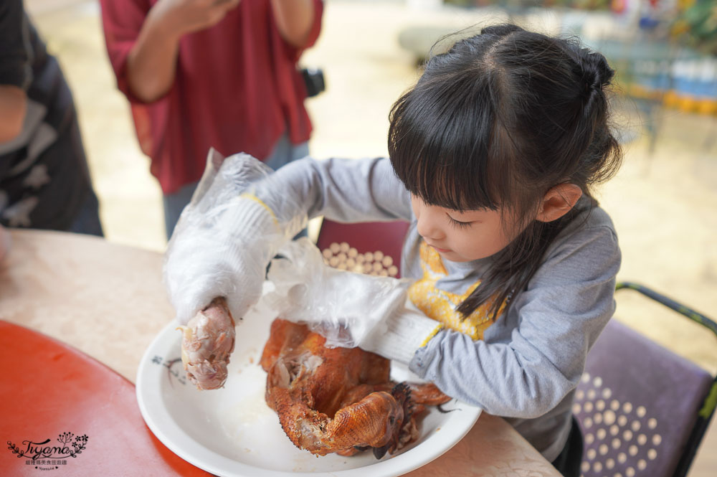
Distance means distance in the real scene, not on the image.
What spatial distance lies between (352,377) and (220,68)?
96 cm

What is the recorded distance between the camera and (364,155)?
3908mm

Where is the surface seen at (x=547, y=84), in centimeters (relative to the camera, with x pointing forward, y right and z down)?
(70, 23, -19)

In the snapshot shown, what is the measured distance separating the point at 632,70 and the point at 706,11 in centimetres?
152

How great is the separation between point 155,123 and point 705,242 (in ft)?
9.88

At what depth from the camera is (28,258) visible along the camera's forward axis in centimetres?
124

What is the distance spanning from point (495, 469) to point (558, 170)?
16.6 inches

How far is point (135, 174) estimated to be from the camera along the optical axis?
3793 mm

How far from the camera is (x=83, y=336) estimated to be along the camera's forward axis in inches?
40.5

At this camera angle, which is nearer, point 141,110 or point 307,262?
point 307,262

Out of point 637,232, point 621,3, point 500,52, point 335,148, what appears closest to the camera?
point 500,52

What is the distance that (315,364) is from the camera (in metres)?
0.84

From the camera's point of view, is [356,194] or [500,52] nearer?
[500,52]

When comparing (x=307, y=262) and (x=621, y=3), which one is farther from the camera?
(x=621, y=3)

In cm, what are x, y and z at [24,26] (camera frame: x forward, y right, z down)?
(138, -82, -52)

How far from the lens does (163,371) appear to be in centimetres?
85

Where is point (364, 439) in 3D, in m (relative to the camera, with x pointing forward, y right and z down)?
(0.74, 0.01, 0.27)

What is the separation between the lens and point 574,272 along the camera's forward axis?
2.68 ft

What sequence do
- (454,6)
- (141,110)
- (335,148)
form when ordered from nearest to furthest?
(141,110) → (335,148) → (454,6)

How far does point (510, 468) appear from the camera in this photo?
0.79m

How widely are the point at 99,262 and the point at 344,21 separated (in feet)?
22.0

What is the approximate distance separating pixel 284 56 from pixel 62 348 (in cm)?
93

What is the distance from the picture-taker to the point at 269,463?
2.62 feet
